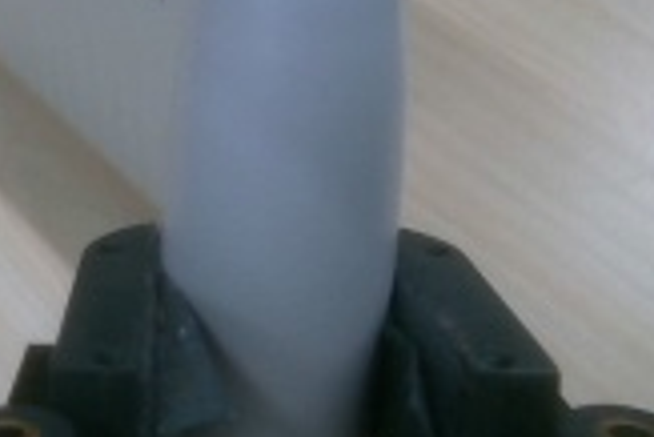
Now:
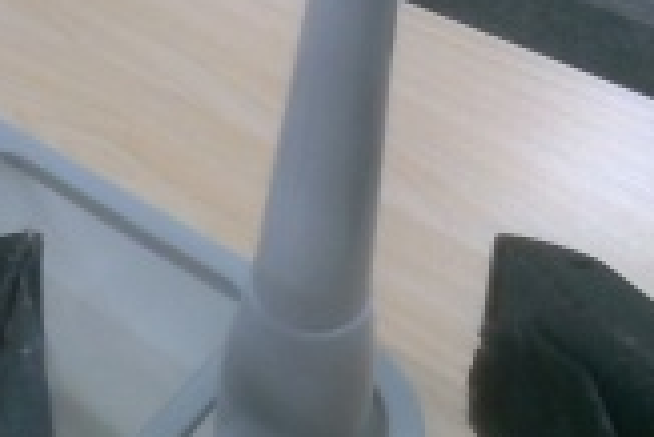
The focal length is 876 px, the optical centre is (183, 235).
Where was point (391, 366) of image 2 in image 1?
out of view
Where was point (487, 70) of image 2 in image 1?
out of view
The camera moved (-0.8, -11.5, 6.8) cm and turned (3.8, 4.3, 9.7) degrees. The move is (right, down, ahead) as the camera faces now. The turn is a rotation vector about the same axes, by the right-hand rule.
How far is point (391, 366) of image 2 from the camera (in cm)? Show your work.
Match in image 1: out of view, so can't triangulate
Depth ≈ 14.9 cm
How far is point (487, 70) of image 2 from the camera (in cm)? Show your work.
Match in image 1: out of view, so can't triangulate
Depth ≈ 38.3 cm
